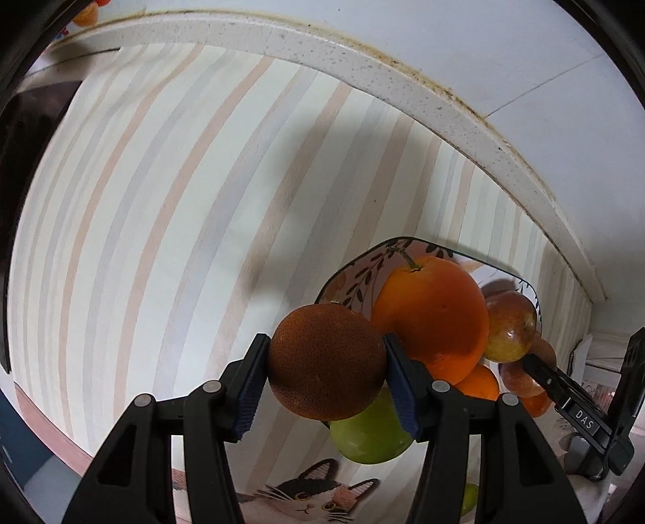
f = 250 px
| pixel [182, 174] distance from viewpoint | 15.6 cm |
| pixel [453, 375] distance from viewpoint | 12.0 cm |
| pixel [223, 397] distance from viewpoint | 6.7 cm |
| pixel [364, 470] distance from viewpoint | 19.0 cm |
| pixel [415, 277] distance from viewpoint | 12.7 cm |
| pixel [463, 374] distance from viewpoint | 12.4 cm |
